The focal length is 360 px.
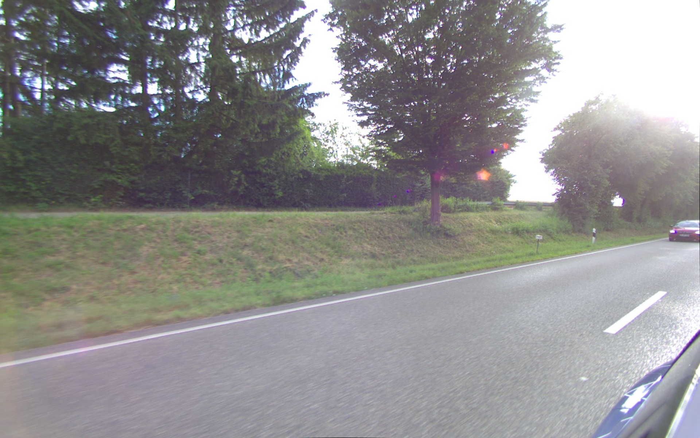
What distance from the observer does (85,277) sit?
7230 millimetres

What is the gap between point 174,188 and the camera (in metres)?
15.2

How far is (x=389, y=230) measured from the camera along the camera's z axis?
48.3ft

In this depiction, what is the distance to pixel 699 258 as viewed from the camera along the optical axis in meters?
13.1

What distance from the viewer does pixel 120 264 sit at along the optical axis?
790cm

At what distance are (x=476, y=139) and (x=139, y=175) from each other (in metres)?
13.7

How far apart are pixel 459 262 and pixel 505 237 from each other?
916cm

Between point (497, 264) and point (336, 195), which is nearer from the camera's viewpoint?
point (497, 264)

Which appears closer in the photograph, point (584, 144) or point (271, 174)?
point (271, 174)

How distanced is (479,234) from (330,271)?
11046 mm

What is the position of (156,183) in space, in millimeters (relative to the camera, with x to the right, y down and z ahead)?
(-7661, -1233, 14685)

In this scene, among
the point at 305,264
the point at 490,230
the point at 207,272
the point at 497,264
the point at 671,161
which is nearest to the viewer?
the point at 207,272

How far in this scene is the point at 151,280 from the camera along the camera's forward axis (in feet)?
25.1

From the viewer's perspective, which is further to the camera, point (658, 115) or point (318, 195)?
point (658, 115)

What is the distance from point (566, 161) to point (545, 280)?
931 inches

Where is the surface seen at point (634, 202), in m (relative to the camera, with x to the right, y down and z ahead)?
(32.75, -1.30, 41.00)

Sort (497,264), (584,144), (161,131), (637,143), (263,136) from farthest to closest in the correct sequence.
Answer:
(637,143) → (584,144) → (263,136) → (161,131) → (497,264)

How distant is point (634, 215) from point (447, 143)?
40541 mm

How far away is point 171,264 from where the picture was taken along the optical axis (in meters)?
8.47

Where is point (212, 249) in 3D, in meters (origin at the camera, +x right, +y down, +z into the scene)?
(-3.53, 0.88, 9.61)

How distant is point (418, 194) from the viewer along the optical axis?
85.4ft

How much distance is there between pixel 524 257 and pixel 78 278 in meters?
13.0

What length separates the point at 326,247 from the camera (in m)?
11.7
